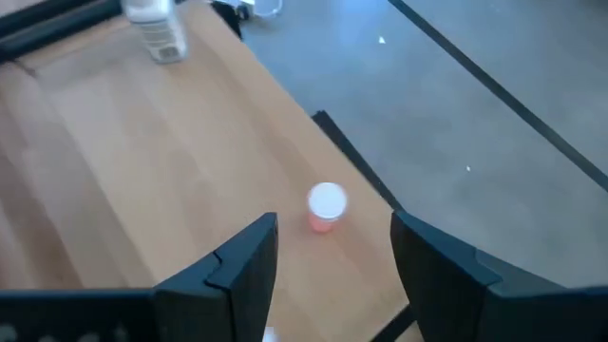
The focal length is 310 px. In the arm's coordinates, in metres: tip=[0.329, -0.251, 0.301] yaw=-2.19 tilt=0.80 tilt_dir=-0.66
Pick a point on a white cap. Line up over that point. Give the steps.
White cap: at (328, 199)
Going straight down, the gripper lands at: (315, 276)
Error right in the image: about 0.005 m
Error up in the image: about 0.044 m
Image right, in the arm's axes = (cos(yaw), sin(yaw)) = (cos(-2.19), sin(-2.19)) = (-0.580, -0.814)
Image up, in the arm's axes = (-sin(yaw), cos(yaw)) = (0.814, -0.580)
Move = error right * image right + error up * image up = 0.005 * (-0.580, -0.814) + 0.044 * (0.814, -0.580) = (0.033, -0.030) m
New position = tip + move = (0.329, -0.251) + (0.033, -0.030) = (0.362, -0.281) m
Distance to move = sqrt(0.033^2 + (-0.030)^2) = 0.045 m
Lined up before moving (within 0.02 m)? 0.045 >= 0.02, so no
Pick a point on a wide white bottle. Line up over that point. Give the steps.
Wide white bottle: at (150, 14)
Going straight down, the gripper lands at: (315, 276)
Error right in the image: about -0.152 m
Error up in the image: about 0.216 m
Image right, in the arm's axes = (cos(yaw), sin(yaw)) = (cos(-2.19), sin(-2.19)) = (-0.580, -0.814)
Image up, in the arm's axes = (-sin(yaw), cos(yaw)) = (0.814, -0.580)
Move = error right * image right + error up * image up = -0.152 * (-0.580, -0.814) + 0.216 * (0.814, -0.580) = (0.264, -0.002) m
New position = tip + move = (0.329, -0.251) + (0.264, -0.002) = (0.593, -0.253) m
Distance to move = sqrt(0.264^2 + (-0.002)^2) = 0.264 m
Lined up before moving (within 0.02 m)? 0.264 >= 0.02, so no
